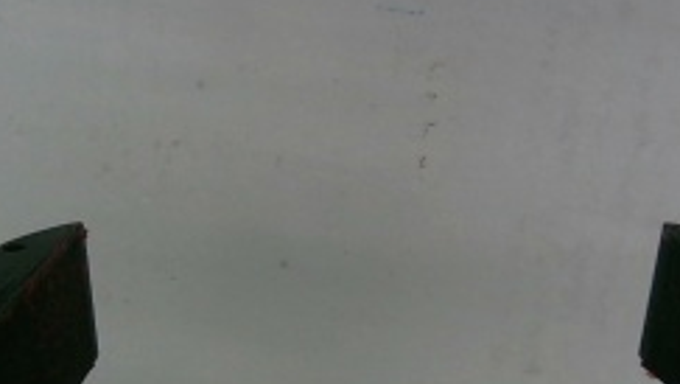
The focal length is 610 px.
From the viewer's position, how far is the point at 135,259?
0.21m

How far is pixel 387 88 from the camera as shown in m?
0.19

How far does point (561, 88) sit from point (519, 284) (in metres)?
0.07

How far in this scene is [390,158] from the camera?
7.85 inches

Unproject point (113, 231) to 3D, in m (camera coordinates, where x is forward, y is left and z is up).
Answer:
(0.211, 0.080, -0.014)

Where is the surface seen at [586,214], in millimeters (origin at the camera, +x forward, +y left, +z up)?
(200, -79, -7)

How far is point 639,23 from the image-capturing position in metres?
0.19

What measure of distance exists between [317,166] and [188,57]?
0.05 meters

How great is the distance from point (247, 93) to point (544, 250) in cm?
11.0

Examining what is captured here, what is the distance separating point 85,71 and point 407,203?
4.52 inches

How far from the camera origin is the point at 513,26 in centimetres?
18.8

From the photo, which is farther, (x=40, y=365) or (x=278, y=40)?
(x=278, y=40)

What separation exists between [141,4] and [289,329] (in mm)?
120

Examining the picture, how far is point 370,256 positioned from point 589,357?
83 mm

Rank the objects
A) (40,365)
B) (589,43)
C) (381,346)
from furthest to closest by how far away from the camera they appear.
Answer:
(381,346)
(589,43)
(40,365)

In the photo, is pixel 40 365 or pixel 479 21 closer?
pixel 40 365

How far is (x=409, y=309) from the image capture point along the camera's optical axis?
21.2 cm

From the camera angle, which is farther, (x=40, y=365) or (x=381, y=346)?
(x=381, y=346)

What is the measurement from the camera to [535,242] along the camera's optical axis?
20.3 cm

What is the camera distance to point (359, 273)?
209 millimetres

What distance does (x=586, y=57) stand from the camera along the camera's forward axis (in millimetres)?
189

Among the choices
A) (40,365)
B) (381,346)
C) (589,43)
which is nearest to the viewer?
(40,365)

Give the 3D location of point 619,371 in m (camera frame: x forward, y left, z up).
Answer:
(0.212, -0.097, -0.062)
